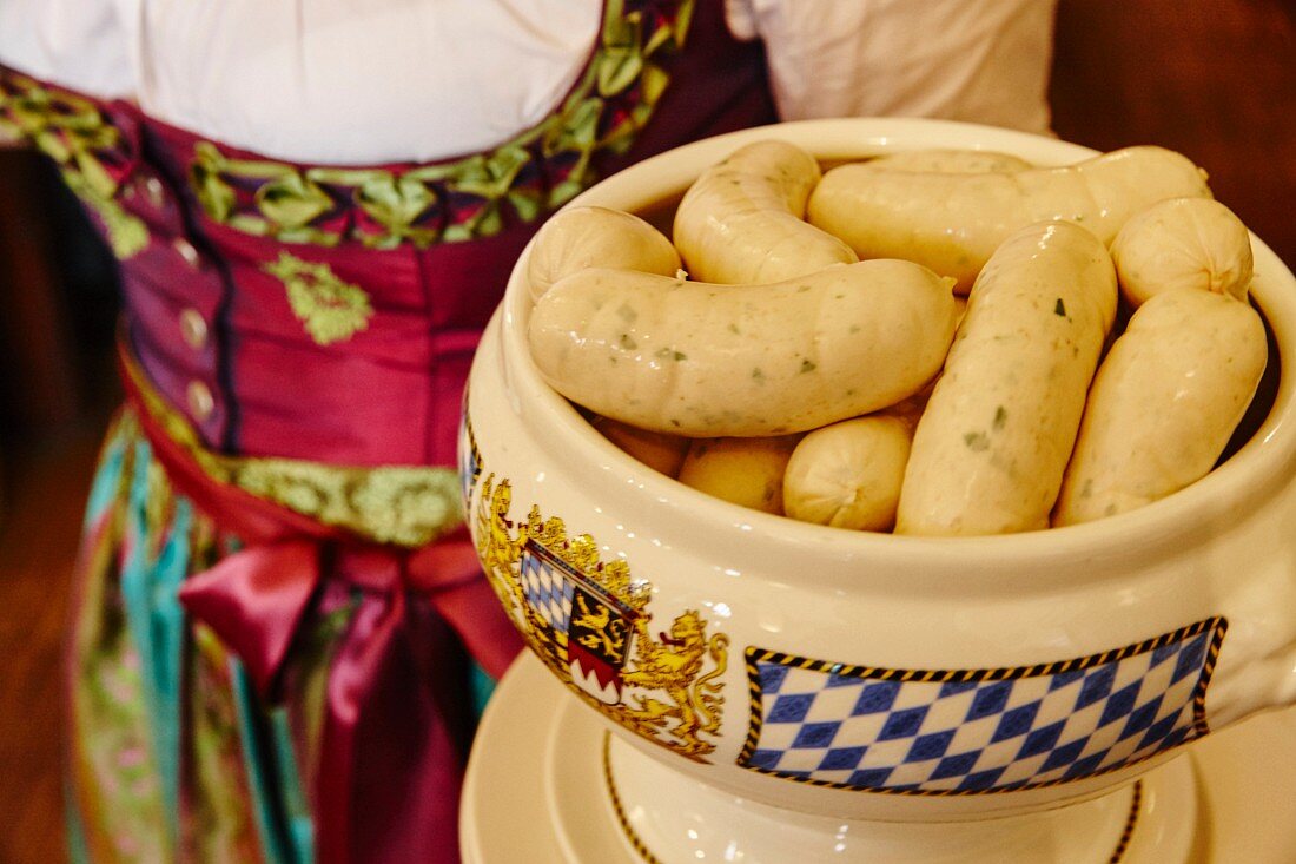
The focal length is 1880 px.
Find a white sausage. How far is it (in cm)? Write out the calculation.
Location: (742, 347)
Endpoints: (533, 355), (949, 338)
Size in pixels = sqrt((949 - 533)^2 + (355 - 338)^2) = 416 px
Real size: about 11.3 cm
Depth = focal length * real size / size in pixels = 1880 * 11.3 / 416 = 51.1 cm
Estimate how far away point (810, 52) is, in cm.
74.1
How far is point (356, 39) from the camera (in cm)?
71.2
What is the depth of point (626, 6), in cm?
71.7
